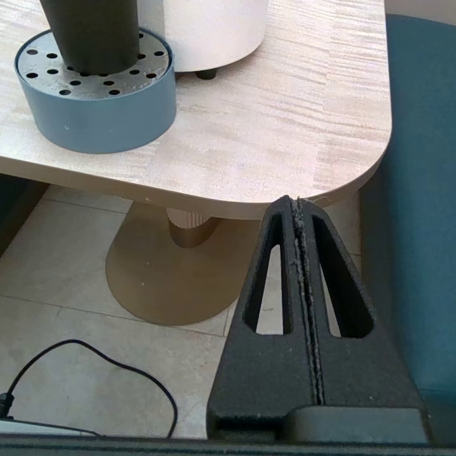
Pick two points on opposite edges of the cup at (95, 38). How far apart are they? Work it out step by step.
Real span ≈ 6.0 cm
Endpoints: (54, 38), (138, 38)
Span in the image = 138 − 54 = 84 px
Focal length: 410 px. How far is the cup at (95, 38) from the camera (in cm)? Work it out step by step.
Distance = focal length × real span / span in the image = 410 × 6.0 / 84 = 29.3 cm
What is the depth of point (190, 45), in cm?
36.9
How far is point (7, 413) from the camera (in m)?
0.81
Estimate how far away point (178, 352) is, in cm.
97.7
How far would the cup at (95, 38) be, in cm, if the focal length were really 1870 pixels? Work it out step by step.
Distance = focal length × real span / span in the image = 1870 × 6.0 / 84 = 133.6 cm
